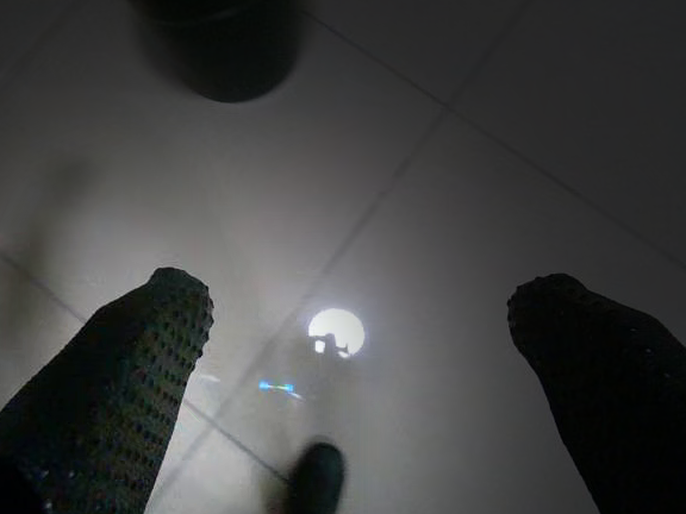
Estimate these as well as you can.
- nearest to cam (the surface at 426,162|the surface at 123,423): The surface at 123,423.
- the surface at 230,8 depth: 50.4 cm.
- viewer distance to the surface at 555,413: 9.0 cm.
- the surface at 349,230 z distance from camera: 66.5 cm.
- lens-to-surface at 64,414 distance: 6.0 cm.
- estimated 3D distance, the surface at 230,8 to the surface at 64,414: 53.4 cm.
